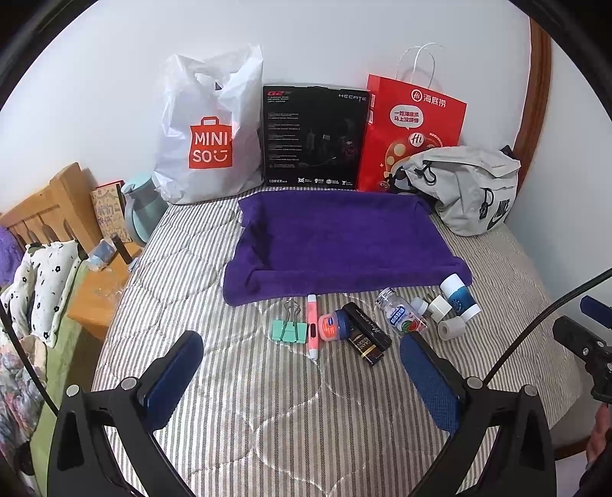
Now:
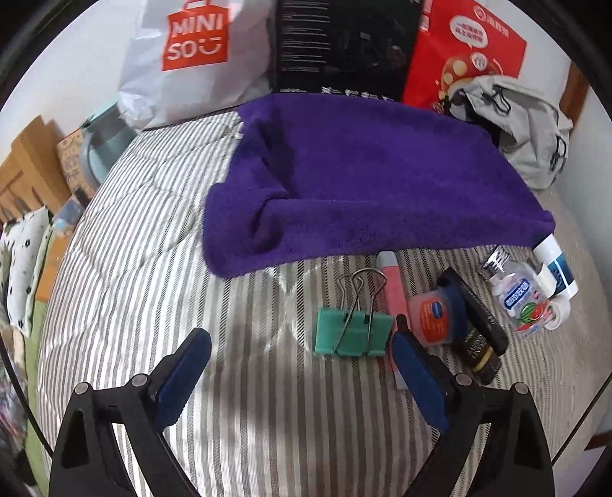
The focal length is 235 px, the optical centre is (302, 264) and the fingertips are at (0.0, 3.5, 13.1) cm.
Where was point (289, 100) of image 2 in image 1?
[272, 197]
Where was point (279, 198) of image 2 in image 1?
[260, 269]
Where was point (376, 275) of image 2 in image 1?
[305, 305]
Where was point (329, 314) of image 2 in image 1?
[278, 321]
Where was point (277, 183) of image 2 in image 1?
[259, 261]
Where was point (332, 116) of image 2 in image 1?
[300, 209]
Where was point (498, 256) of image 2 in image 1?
[384, 293]
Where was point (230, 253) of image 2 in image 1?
[235, 294]
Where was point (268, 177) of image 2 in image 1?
[255, 258]
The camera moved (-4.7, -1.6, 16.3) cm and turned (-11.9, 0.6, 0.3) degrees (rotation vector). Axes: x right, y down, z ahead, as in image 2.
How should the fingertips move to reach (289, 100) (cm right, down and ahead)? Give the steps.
Match in image 1: (272, 197)
Lens distortion: too large to triangulate
Depth by eye ~ 23.4 cm
Right of the camera ~ -1.5 cm
Down from the camera ~ -19.9 cm
From the fingertips = (right, down, depth) - fingertips = (-1.5, -19.9, 23.4) - (0.0, 3.5, 13.1) = (-1.5, -23.4, 10.3) cm
Between the fingers? no
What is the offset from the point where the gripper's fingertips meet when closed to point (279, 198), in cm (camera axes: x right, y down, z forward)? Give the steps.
Match in image 1: (260, 269)
Lens distortion: too large to triangulate
Depth by eye ~ 14.0 cm
Right of the camera ~ -1.4 cm
Down from the camera ~ -4.1 cm
From the fingertips = (right, down, depth) - fingertips = (-1.4, -4.1, 14.0) - (0.0, 3.5, 13.1) = (-1.4, -7.6, 0.9) cm
Between the fingers? no
